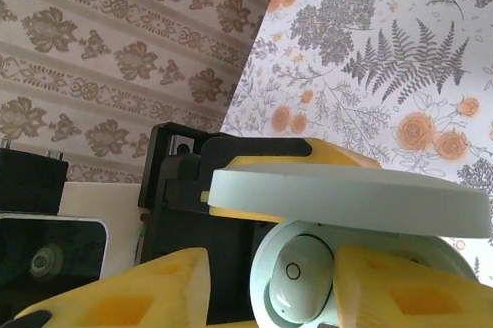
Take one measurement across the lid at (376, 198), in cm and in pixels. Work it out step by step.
True size ≈ 5.3 cm
Opposite edges: (212, 180), (489, 212)
Apparent size = √((489 − 212)² + (212 − 180)²) = 279 px
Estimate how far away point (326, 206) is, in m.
0.067
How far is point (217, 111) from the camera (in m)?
0.765
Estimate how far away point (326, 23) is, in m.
0.549
